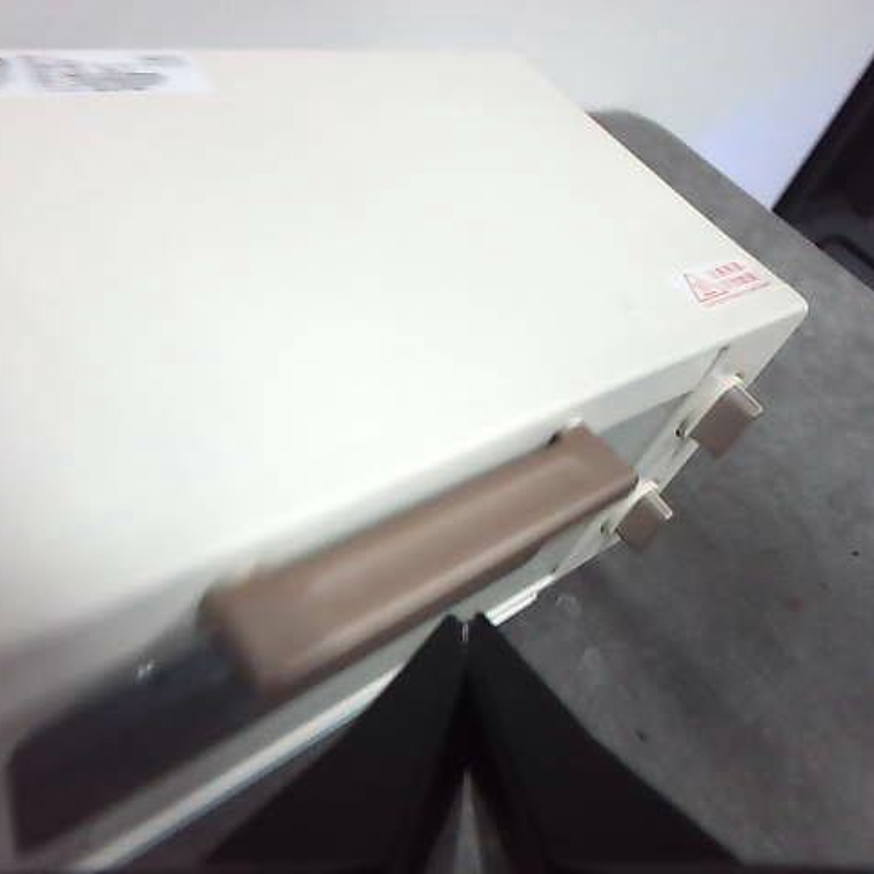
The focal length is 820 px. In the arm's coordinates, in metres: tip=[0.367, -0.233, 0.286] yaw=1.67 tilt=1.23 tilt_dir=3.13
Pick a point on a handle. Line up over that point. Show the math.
Handle: pixel (416, 569)
Going straight down, the gripper lands at: (394, 801)
Gap right in the picture ≈ 0.003 m
Gap up in the picture ≈ 0.062 m
Picture right, in the arm's axes = (cos(yaw), sin(yaw)) = (cos(1.67), sin(1.67)) = (-0.099, 0.995)
Picture up, in the arm's axes = (-sin(yaw), cos(yaw)) = (-0.995, -0.099)
Move = gap right × picture right + gap up × picture up = 0.003 × (-0.099, 0.995) + 0.062 × (-0.995, -0.099) = (-0.062, -0.003) m
Target = tip + move = (0.367, -0.233) + (-0.062, -0.003) = (0.305, -0.236) m
Distance to move = √((-0.062)² + (-0.003)²) = 0.062 m
Already lined up (within 0.02 m)? 0.062 ≥ 0.02, so no
